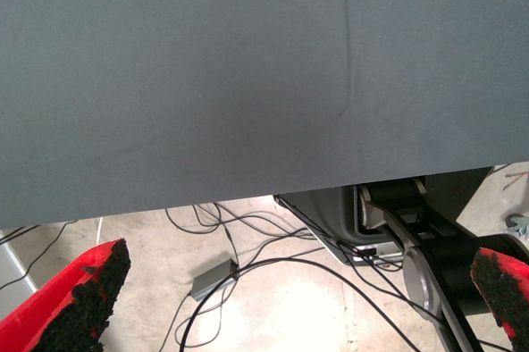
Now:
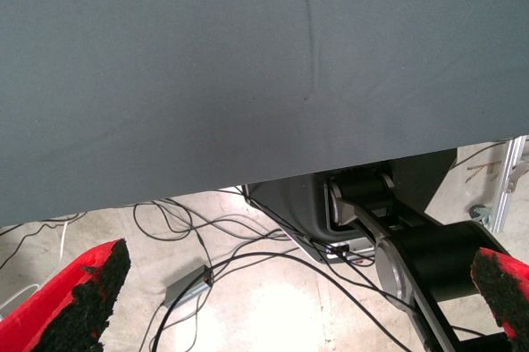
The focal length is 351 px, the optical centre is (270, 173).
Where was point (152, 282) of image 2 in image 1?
[180, 273]
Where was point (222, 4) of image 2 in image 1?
[263, 22]
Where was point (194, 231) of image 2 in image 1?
[222, 226]
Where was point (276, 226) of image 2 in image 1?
[303, 225]
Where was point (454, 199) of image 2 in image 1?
[489, 207]
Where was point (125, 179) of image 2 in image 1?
[164, 184]
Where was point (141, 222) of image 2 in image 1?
[172, 215]
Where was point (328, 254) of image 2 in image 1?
[354, 256]
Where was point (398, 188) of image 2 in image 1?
[431, 195]
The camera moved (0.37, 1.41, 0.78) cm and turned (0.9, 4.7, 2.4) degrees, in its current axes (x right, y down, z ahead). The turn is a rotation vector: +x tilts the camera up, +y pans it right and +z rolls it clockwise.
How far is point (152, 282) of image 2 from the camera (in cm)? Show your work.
Same point in image 1: (180, 273)
Lens distortion: small
Corrected for the turn = (180, 273) rotated by (-0.9, -4.7, -2.4) degrees = (153, 286)
Shift in y = 286 - 282 = 4 px, too small to triangulate
Depth ~ 163.3 cm
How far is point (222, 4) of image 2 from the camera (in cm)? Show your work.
Same point in image 1: (263, 22)
Lens distortion: small
Corrected for the turn = (263, 22) rotated by (-0.9, -4.7, -2.4) degrees = (228, 29)
Shift in y = 29 - 4 = 25 px
Pixels from centre = 29 - 173 = -144 px
Depth = (focal length * move down - pixels from centre * move ahead) / shift = (351 * 1.41 - (-144) * 0.78) / 25 = (494.91 - (-112.32)) / 25 = 607.23 / 25 = 24.3 cm
